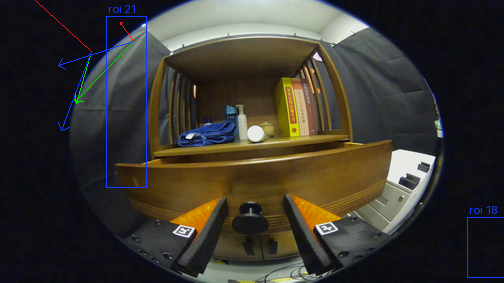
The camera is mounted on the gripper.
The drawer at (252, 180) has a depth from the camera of 5.9 inches.
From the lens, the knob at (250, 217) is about 4.1 inches away.
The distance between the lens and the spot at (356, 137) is 40.3 inches.
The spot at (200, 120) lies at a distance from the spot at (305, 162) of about 25.2 inches.
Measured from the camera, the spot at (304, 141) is 11.6 inches away.
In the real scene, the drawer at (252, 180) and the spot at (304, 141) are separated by 7.8 inches, point to point.
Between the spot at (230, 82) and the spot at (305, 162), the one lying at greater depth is the spot at (230, 82).
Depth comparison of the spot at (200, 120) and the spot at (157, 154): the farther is the spot at (200, 120).
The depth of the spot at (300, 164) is 5.8 inches.
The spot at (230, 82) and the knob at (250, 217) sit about 28.8 inches from each other.
